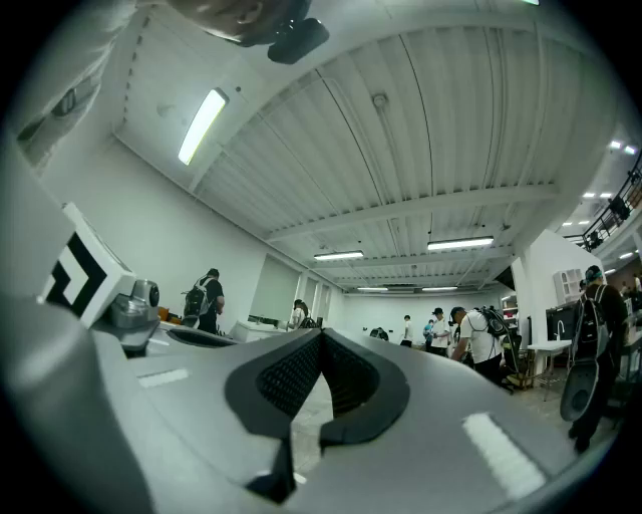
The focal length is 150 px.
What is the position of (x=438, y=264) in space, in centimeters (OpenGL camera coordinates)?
(310.4, -27.3, -354.6)

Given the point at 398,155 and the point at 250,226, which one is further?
the point at 250,226

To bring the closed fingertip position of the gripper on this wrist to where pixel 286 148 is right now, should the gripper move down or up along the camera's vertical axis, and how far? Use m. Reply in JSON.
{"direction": "up", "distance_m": 1.283}

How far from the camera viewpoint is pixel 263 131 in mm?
1320

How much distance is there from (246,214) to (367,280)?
401.8 cm

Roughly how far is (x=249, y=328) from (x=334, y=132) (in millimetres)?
3320

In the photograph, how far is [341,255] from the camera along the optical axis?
316.3cm

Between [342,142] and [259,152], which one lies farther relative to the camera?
[259,152]

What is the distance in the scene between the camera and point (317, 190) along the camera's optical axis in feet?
6.832

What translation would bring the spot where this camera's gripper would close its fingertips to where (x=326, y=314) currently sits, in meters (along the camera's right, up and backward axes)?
(0.067, -1.894, -4.587)

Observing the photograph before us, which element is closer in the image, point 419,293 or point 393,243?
point 393,243

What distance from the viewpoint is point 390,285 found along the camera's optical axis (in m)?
4.904

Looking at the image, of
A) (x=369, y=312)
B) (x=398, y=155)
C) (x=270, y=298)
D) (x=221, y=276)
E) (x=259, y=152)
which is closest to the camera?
(x=398, y=155)

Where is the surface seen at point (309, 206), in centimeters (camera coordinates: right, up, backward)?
(-25.1, 79.7, -242.5)

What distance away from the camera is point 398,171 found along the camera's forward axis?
1.559 metres

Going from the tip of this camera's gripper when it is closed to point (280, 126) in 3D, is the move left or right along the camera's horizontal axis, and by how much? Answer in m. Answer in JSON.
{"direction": "left", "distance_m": 0.457}

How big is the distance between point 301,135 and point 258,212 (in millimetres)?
1809

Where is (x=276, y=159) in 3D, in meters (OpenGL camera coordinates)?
(-0.605, 1.195, -1.666)

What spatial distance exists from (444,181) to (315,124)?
1.654 metres

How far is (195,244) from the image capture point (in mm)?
2238

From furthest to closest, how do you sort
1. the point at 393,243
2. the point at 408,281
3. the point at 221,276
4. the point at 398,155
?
the point at 408,281 > the point at 393,243 > the point at 221,276 > the point at 398,155

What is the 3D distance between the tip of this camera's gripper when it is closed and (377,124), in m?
1.727

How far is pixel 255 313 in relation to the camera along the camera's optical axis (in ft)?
10.684

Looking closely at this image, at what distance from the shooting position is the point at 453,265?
3412mm

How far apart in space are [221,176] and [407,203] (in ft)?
9.334

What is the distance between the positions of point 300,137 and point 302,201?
1053mm

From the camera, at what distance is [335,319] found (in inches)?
188.97
